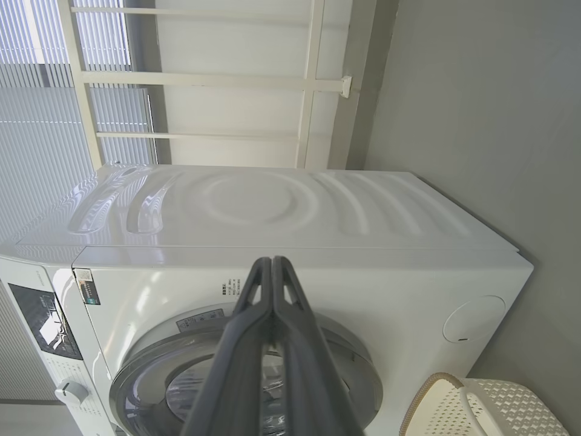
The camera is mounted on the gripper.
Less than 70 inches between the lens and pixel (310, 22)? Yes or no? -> yes
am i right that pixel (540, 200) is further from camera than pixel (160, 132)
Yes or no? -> no
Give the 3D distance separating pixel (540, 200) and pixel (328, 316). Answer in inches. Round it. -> 14
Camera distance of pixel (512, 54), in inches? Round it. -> 19
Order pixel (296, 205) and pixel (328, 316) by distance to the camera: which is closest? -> pixel (328, 316)
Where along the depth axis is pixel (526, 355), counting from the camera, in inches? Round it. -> 19
